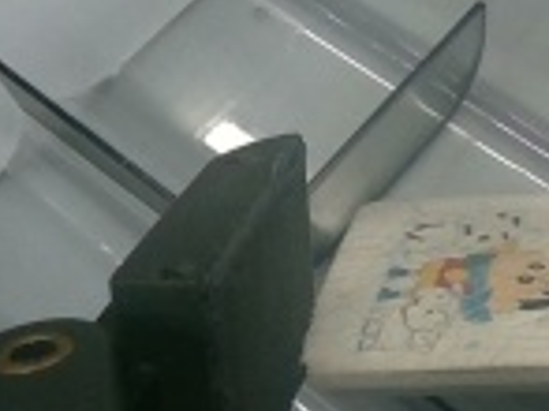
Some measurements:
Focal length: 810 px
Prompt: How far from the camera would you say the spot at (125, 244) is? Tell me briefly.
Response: Along the camera's viewing axis, the spot at (125, 244) is 6.2 in out.

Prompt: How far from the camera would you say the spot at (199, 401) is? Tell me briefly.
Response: Along the camera's viewing axis, the spot at (199, 401) is 2.8 in out.

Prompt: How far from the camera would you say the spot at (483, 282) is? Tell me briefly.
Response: Along the camera's viewing axis, the spot at (483, 282) is 3.6 in out.

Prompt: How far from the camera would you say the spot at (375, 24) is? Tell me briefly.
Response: Along the camera's viewing axis, the spot at (375, 24) is 6.7 in out.

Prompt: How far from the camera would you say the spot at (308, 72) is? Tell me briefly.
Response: Along the camera's viewing axis, the spot at (308, 72) is 6.6 in out.

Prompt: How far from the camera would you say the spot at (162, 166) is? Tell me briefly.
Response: Along the camera's viewing axis, the spot at (162, 166) is 6.5 in out.

